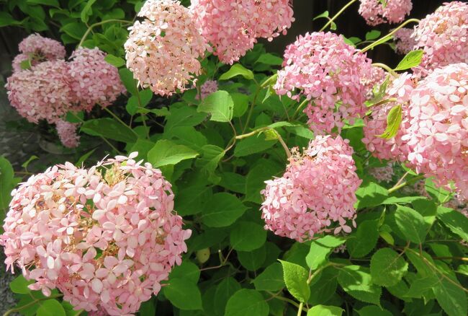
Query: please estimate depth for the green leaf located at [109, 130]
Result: about 106.2 centimeters
